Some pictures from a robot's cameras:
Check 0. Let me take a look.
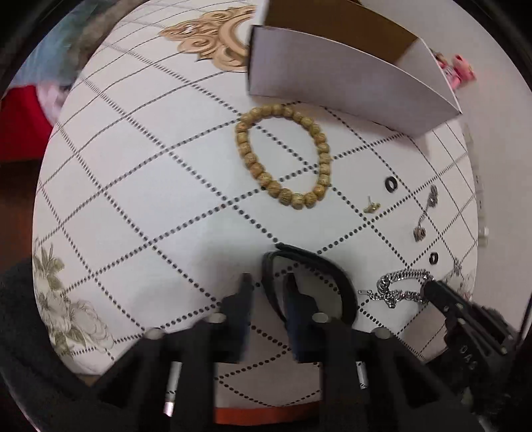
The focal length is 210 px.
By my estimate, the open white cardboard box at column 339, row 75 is 0.094 metres from the camera.
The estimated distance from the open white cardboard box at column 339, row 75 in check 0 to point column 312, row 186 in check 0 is 0.077 metres.
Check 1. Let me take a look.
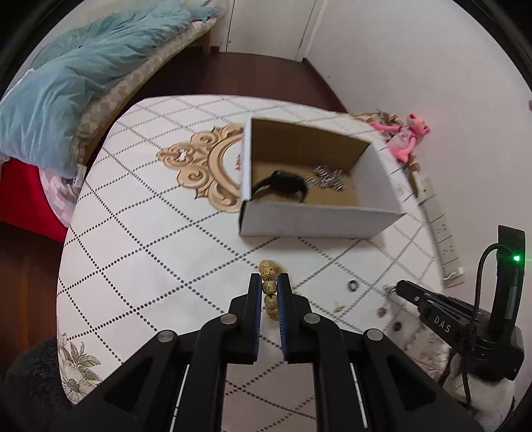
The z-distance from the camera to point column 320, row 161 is 0.278 metres.
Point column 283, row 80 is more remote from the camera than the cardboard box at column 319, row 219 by 1.194 metres.
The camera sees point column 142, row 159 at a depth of 0.236 metres.
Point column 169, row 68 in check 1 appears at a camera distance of 1.227 metres.
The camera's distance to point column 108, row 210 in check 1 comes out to 0.194 metres.
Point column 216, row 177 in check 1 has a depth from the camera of 0.246 metres.
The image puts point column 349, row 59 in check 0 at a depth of 0.078 metres.
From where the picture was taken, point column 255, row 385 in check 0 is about 0.115 metres away.
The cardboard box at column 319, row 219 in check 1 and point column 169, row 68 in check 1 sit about 1.944 metres from each other.
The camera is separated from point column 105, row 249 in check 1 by 0.174 metres.
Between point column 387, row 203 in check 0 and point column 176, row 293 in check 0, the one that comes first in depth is point column 176, row 293 in check 0.
